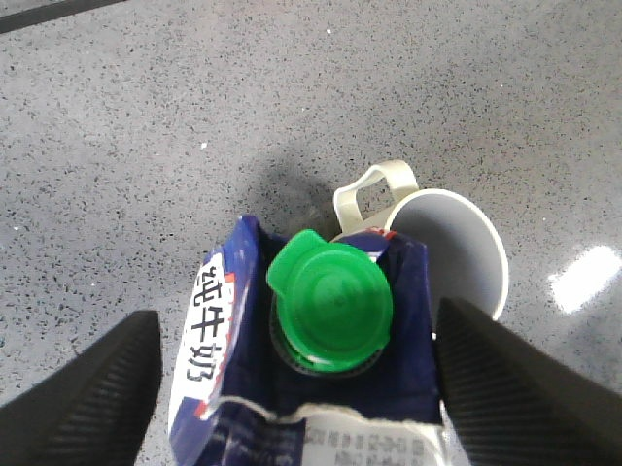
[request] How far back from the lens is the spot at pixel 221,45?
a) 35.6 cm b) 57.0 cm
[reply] a
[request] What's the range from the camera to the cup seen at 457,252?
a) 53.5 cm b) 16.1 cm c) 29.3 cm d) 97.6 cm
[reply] c
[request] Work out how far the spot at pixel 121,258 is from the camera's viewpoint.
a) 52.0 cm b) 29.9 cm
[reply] b
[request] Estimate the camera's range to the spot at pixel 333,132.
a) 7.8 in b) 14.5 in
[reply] b
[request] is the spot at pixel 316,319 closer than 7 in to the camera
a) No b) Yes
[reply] b
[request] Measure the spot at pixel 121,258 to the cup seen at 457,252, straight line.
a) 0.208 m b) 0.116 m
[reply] a
